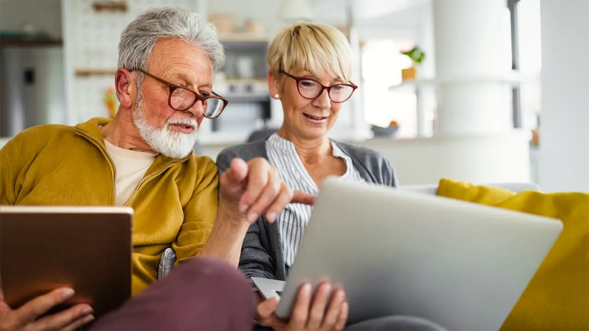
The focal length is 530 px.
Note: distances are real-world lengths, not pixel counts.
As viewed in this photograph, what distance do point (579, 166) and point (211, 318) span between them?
5.90 feet

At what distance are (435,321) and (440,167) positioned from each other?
2.22 meters

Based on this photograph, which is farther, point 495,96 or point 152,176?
point 495,96

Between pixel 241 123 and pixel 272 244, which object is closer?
pixel 272 244

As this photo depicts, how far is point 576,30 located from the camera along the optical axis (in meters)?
2.07

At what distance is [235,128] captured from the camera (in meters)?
6.27

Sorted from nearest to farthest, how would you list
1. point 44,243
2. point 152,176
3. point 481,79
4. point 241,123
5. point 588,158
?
point 44,243 → point 152,176 → point 588,158 → point 481,79 → point 241,123

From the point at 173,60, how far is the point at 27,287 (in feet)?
2.58

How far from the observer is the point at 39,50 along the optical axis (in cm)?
652

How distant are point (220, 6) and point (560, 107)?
5.15 meters

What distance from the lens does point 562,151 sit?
2.15 metres

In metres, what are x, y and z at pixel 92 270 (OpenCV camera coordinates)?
(-0.34, 0.18, 0.89)

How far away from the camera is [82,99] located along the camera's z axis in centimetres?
595

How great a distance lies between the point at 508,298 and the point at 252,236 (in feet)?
2.48

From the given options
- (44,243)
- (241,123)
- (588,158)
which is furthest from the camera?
(241,123)

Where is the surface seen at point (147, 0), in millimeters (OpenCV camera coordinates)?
(-1637, -1848, 5953)

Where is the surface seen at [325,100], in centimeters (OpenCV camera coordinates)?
(9, -20, 164)

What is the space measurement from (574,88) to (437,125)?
4.23ft

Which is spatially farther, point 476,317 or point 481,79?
point 481,79

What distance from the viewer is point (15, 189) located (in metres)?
1.45

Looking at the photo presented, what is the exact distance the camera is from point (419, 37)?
25.2 ft

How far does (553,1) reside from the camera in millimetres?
2139

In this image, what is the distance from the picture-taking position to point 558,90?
84.7 inches
